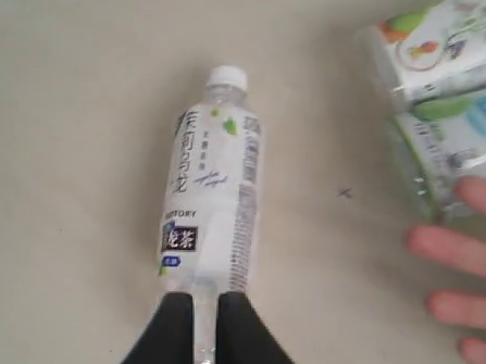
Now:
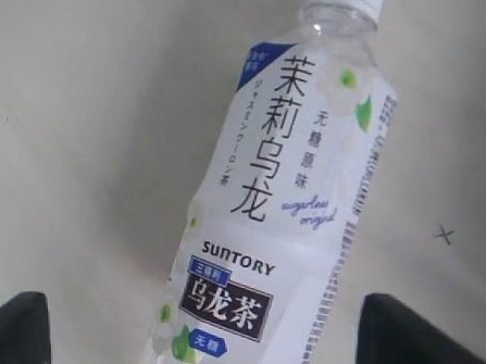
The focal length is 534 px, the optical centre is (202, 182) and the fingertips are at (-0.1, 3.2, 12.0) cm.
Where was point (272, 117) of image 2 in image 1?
[183, 143]
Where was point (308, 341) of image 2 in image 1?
[232, 252]
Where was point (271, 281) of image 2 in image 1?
[195, 219]
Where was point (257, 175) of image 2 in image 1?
[180, 171]
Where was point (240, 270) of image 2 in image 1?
[179, 218]
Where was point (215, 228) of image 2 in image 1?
[168, 204]
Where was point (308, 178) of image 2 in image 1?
[205, 164]
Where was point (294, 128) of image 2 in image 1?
[193, 144]
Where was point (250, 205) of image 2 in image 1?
[179, 186]
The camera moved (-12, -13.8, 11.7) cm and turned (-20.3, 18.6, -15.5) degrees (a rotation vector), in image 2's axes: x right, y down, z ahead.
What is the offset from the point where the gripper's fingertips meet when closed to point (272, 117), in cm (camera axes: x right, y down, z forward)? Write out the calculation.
Same point in image 1: (183, 143)
Lens distortion: small
Corrected for the turn = (183, 143) rotated by (20.3, -18.6, 15.5) degrees = (32, -101)
Shift in x = 32 - 272 = -240 px
Pixels from centre = 32 - 202 = -170 px
Depth = (focal length · move right - pixels from centre · move ahead) / shift = (534 · (-12) - (-170) · 11.7) / (-240) = (-6408 - (-1989)) / (-240) = -4419 / (-240) = 18.4 cm
Right of the camera = (x - centre x) · depth / focal length = (272 - 202) · 18.4 / 534 = 2.4 cm
Down from the camera = (y - centre y) · depth / focal length = (117 - 182) · 18.4 / 534 = -2.2 cm
From the fingertips = (right, down, depth) - fingertips = (2.4, -2.2, 18.4) - (-0.1, 3.2, 12.0) = (2.5, -5.4, 6.4) cm
Between the fingers? no
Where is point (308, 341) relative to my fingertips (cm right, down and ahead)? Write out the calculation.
Same point in image 1: (232, 252)
Lens distortion: small
Corrected for the turn = (232, 252) rotated by (20.3, -18.6, 15.5) degrees = (60, 41)
Shift in y = 41 - 341 = -300 px
Pixels from centre = 41 - 182 = -141 px
Depth = (focal length · move down - pixels from centre · move ahead) / shift = (534 · (-13.8) - (-141) · 11.7) / (-300) = (-7369.2 - (-1649.7)) / (-300) = -5719.5 / (-300) = 19.1 cm
Right of the camera = (x - centre x) · depth / focal length = (308 - 202) · 19.1 / 534 = 3.8 cm
Down from the camera = (y - centre y) · depth / focal length = (341 - 182) · 19.1 / 534 = 5.7 cm
From the fingertips = (right, down, depth) - fingertips = (3.8, 5.7, 19.1) - (-0.1, 3.2, 12.0) = (3.9, 2.5, 7.1) cm
Between the fingers? no
